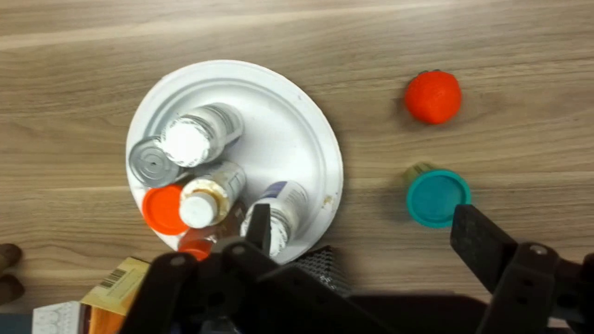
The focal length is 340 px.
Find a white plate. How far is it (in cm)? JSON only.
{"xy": [285, 150], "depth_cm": 34.0}
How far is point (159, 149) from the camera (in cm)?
28.7
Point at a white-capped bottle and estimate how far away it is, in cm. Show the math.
Position in the image: (205, 130)
Edges: (188, 110), (216, 157)
Apparent size = √((216 − 188)² + (157 − 110)²) = 55 px
True size ≈ 4.3 cm
Depth = focal length × true size ÷ apparent size = 340 × 4.3 ÷ 55 = 26.6 cm
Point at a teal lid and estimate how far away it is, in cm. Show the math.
Position in the image: (438, 189)
Edges: (416, 221), (457, 174)
Apparent size = √((457 − 416)² + (221 − 174)²) = 62 px
True size ≈ 5.0 cm
Depth = focal length × true size ÷ apparent size = 340 × 5.0 ÷ 62 = 27.4 cm
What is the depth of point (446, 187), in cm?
28.2
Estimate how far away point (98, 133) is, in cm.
36.2
